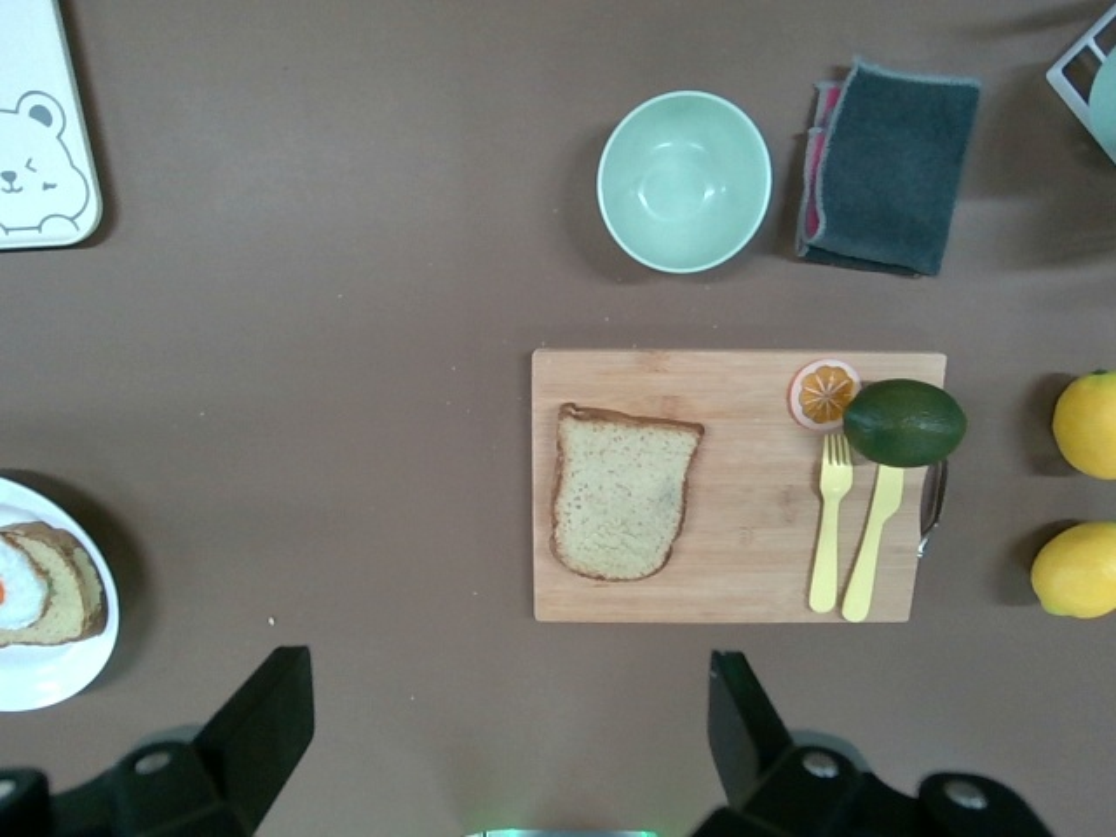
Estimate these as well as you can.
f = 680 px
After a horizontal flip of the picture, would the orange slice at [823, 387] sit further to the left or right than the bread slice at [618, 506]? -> left
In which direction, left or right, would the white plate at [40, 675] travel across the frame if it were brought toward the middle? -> right
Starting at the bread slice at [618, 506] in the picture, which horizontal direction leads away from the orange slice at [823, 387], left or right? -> left
